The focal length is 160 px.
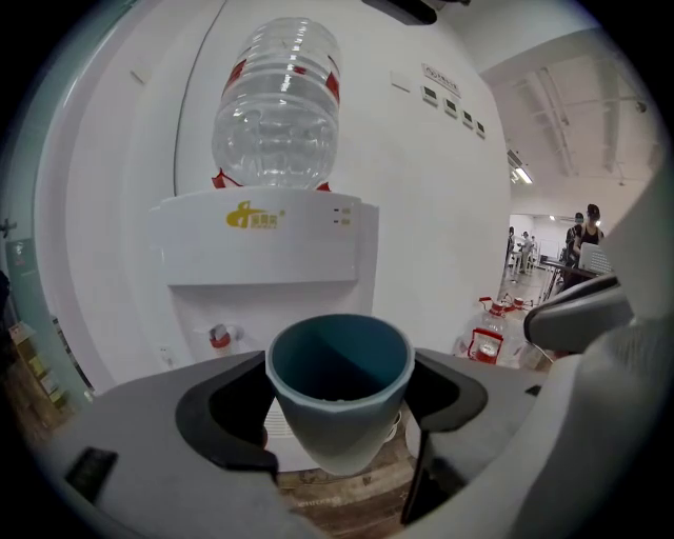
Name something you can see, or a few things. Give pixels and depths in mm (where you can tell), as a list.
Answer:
- clear bottle (278,104)
- teal cup (340,384): 103 mm
- white water dispenser (263,252)

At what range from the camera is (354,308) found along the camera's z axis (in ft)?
0.713

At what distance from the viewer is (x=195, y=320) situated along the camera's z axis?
0.554 feet

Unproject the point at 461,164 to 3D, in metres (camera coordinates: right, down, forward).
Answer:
(0.571, -0.484, 0.540)

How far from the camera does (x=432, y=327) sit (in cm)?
68.2

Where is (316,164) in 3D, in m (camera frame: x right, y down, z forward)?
(-0.037, -0.183, 0.245)

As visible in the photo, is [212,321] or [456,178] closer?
[212,321]

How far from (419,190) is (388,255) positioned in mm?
276

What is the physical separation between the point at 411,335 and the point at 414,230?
1.510 ft

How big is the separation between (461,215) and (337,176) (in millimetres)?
586

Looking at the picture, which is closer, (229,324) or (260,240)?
(260,240)

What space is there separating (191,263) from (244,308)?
0.307 ft

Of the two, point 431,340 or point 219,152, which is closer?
point 219,152

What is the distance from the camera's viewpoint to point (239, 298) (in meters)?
0.195

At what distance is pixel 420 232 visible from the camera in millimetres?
546

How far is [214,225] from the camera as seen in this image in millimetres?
141

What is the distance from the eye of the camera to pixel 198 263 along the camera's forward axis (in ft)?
0.470

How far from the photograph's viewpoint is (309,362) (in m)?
0.094
